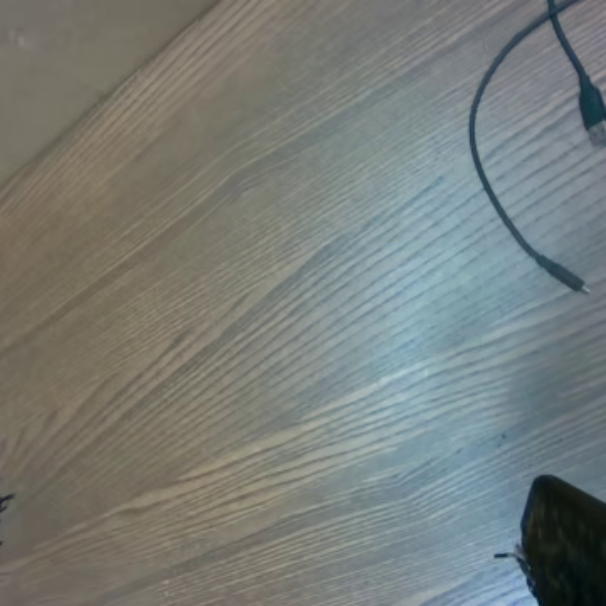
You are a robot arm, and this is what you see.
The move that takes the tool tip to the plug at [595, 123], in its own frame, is 9 in to the right, 1 in up and 13 in forward.
